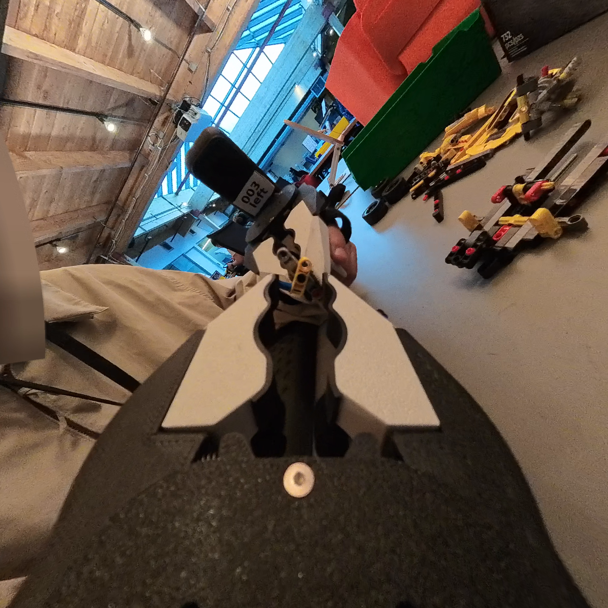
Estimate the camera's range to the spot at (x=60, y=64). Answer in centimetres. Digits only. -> 247.4
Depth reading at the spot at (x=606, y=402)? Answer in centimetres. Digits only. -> 10.8
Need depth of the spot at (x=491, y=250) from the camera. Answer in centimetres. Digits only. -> 19.0
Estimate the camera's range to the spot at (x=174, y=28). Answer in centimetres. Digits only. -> 351.9
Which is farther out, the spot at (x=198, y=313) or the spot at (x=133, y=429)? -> spot at (x=198, y=313)
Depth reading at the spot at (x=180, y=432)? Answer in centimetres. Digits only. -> 6.2
